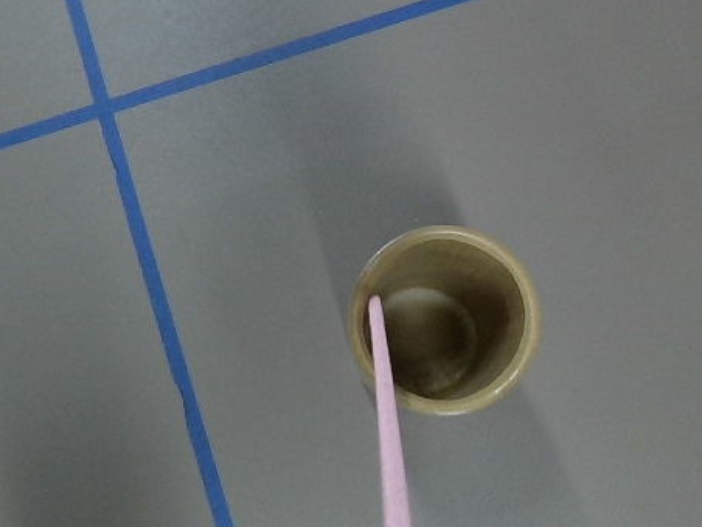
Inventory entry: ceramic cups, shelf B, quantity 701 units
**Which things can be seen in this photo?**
A tan cup, a pink stick and blue lines

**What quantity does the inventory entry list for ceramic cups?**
701 units

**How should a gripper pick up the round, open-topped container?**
Grip it gently by the rim or around its sides, keeping it upright so it doesn't tip over.

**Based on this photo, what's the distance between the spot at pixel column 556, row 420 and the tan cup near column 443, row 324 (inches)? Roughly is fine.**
4 in

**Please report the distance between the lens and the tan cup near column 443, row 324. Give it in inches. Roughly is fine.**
16 in

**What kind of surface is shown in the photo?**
A plain grey surface with blue lines

